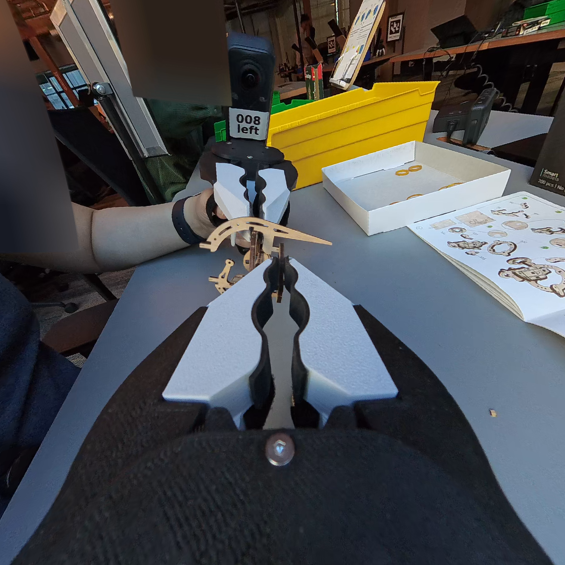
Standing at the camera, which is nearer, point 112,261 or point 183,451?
point 183,451

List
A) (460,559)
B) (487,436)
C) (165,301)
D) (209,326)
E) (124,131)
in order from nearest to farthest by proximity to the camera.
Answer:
(460,559)
(209,326)
(487,436)
(165,301)
(124,131)

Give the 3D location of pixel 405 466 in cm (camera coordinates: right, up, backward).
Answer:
(2.4, -3.6, -4.8)

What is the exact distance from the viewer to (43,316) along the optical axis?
166.5 centimetres

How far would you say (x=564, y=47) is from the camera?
1.24 meters

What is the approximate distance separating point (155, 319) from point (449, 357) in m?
0.28

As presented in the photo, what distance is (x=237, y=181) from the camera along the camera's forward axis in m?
0.20

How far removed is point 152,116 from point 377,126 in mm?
485

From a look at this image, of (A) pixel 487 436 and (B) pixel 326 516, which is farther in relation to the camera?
(A) pixel 487 436

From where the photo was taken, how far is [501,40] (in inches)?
55.69

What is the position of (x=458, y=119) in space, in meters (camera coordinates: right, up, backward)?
(0.352, 0.327, -0.480)

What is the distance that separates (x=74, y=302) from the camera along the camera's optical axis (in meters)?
1.69

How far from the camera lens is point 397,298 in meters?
0.22

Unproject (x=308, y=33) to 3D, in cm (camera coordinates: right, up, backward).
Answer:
(50.4, 490.3, -472.9)

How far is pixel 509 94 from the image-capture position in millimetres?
1752

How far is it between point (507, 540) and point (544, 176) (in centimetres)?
39.3

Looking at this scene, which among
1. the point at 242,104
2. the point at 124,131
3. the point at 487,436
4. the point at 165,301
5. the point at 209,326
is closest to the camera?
the point at 209,326

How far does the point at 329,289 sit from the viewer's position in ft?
0.34

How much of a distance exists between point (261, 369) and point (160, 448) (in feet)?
0.10

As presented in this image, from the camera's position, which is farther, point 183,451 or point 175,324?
point 175,324

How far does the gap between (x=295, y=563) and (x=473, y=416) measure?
15.7cm

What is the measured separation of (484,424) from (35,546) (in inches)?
7.40

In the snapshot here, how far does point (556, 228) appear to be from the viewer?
0.23m
